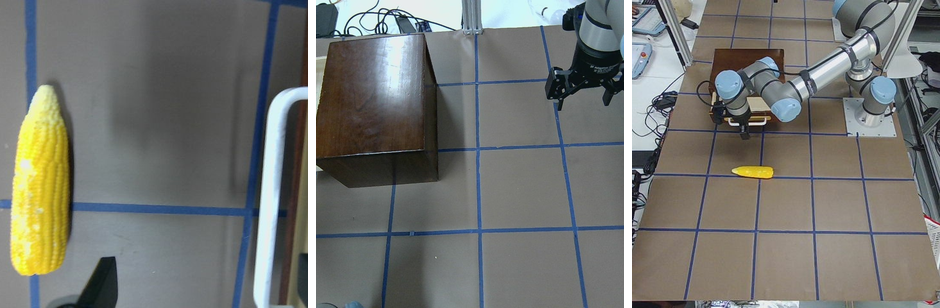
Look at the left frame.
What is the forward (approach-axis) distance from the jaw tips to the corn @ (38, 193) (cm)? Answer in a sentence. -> Moving straight along its axis, the tool tip reaches the level of the corn @ (38, 193) after 11.5 cm.
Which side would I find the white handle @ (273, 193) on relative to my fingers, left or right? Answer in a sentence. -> For alignment with the white handle @ (273, 193), the direction of travel is right.
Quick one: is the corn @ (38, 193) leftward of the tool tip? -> Yes
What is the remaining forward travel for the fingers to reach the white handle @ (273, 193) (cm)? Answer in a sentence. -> The along-axis distance from the fingertips to the white handle @ (273, 193) works out to 3.7 cm.
